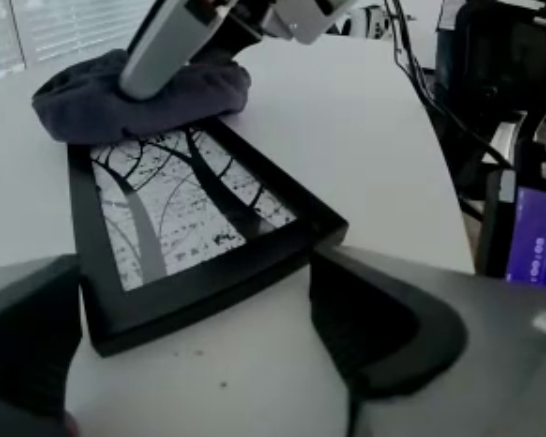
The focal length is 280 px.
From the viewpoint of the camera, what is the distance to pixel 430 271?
0.077 meters

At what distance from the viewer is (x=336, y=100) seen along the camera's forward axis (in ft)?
0.960

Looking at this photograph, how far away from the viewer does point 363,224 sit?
16.9 centimetres

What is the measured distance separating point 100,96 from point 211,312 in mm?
147

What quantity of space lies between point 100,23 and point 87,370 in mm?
740

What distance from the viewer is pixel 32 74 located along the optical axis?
1.034 feet

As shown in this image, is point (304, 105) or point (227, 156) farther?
point (304, 105)

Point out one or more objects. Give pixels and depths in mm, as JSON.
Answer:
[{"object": "cloth", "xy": [139, 98], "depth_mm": 162}]

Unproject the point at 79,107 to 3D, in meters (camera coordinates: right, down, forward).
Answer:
(-0.126, -0.067, 0.146)

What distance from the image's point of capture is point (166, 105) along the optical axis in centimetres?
17.7

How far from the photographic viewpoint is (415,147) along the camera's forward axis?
23.5 centimetres

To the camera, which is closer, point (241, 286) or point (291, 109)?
point (241, 286)

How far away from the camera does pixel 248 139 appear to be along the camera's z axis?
0.220m

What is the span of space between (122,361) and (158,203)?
6.8 centimetres

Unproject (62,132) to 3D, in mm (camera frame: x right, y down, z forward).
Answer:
(-144, -52, 154)

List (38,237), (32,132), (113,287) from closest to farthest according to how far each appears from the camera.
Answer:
(113,287), (38,237), (32,132)

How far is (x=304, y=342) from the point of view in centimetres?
11.9

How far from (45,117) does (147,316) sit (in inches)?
5.91
